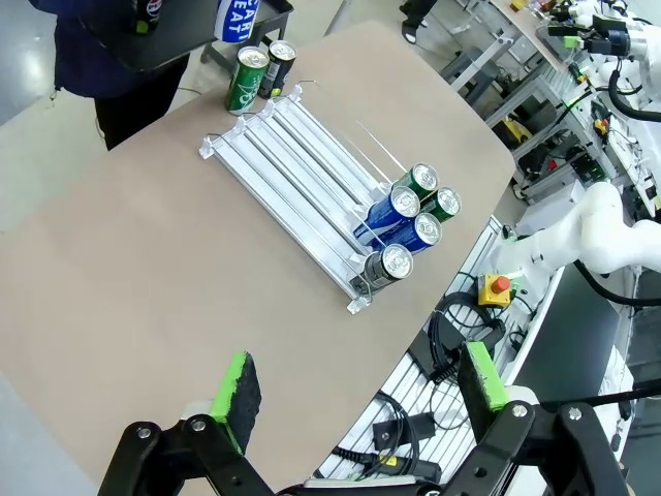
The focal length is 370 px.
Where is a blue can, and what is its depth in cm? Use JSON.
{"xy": [400, 206], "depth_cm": 54.3}
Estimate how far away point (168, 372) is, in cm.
47.8
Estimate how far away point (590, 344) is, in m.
0.986
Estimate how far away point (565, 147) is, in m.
2.236
